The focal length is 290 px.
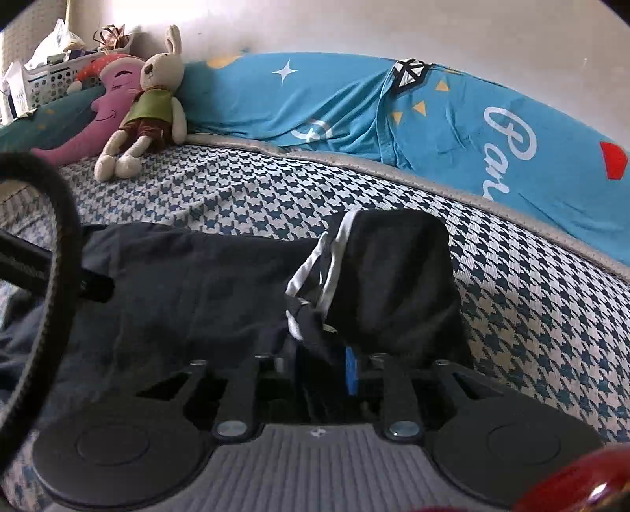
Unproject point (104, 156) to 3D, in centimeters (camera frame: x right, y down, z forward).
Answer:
(-33.8, -18.6, 34.8)

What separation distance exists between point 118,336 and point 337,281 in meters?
0.15

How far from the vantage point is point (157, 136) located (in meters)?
0.42

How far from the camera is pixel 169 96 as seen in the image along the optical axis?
1.462 feet

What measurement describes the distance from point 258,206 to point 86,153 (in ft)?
1.61

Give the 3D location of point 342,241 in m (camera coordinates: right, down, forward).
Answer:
(0.013, -0.017, 0.157)

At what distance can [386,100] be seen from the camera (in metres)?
0.35

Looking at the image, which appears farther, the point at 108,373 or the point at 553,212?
the point at 553,212

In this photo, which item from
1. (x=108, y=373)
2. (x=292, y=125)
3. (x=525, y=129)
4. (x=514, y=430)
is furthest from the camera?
(x=292, y=125)

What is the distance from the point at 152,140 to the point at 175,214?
0.851ft

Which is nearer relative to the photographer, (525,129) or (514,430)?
(514,430)

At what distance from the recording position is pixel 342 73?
36.6cm

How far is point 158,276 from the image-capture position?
0.659 ft

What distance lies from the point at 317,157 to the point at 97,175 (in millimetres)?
357

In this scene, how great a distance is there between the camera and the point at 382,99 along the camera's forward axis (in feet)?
1.13

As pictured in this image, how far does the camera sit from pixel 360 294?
0.491ft

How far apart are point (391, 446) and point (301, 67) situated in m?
0.50

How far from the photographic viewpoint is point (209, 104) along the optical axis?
482mm

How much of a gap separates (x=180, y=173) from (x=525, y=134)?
470 mm

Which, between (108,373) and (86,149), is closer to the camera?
(108,373)

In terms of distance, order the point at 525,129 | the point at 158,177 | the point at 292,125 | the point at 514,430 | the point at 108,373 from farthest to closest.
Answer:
the point at 292,125 > the point at 158,177 > the point at 525,129 > the point at 108,373 > the point at 514,430

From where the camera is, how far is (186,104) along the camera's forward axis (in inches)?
19.73

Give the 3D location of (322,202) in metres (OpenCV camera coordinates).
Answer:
(0.006, -0.074, 0.303)
